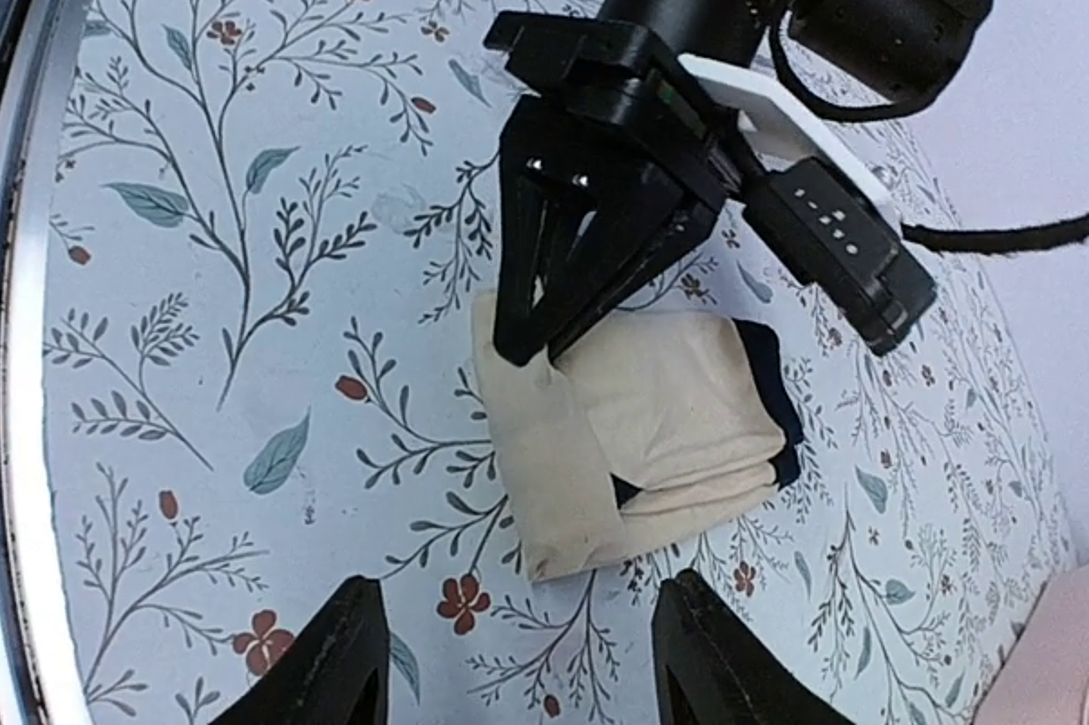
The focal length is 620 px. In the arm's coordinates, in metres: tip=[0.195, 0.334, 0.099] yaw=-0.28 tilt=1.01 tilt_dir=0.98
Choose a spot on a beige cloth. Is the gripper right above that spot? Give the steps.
Beige cloth: pixel (652, 404)
Where the gripper would land: (386, 596)
Gap right in the picture ≈ 0.090 m
Gap up in the picture ≈ 0.067 m
Picture right, in the arm's axes = (cos(yaw), sin(yaw)) = (cos(-0.28), sin(-0.28)) = (0.961, -0.276)
Picture up, in the arm's axes = (-sin(yaw), cos(yaw)) = (0.276, 0.961)
Move = gap right × picture right + gap up × picture up = 0.090 × (0.961, -0.276) + 0.067 × (0.276, 0.961) = (0.105, 0.040) m
Target = tip + move = (0.195, 0.334) + (0.105, 0.040) = (0.300, 0.374) m
Distance to move = √(0.105² + 0.040²) = 0.112 m
Lined up (within 0.02 m)? 0.112 ≥ 0.02, so no
